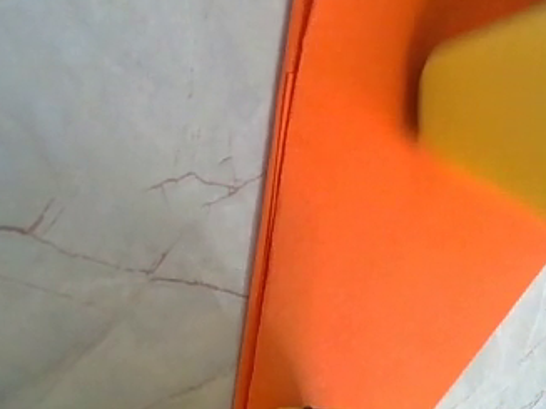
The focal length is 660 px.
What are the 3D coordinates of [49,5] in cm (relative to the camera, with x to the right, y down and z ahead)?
(-2.2, -2.0, 6.5)

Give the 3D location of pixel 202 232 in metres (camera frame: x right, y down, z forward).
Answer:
(-0.008, 0.003, 0.080)

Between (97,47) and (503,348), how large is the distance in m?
0.092

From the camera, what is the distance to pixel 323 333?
0.093 m

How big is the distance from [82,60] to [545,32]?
0.168 feet

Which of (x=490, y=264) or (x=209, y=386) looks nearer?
(x=209, y=386)

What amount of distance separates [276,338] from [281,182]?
0.069ft

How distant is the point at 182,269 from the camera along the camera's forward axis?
79mm

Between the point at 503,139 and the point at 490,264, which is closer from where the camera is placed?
the point at 503,139

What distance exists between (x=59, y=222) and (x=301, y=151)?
0.032 m

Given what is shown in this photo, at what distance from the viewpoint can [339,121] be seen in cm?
8.8

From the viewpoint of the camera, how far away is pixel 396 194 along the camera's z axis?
0.319 feet

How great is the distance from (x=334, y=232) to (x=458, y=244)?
0.093 feet

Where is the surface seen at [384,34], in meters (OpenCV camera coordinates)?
(0.016, -0.024, 0.090)

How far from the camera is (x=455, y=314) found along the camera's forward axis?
111 mm

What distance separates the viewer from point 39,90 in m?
0.066

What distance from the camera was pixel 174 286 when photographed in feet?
0.259

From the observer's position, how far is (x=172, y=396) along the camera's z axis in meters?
0.082

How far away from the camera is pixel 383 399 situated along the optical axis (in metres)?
0.104

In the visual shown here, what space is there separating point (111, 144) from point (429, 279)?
2.28 inches
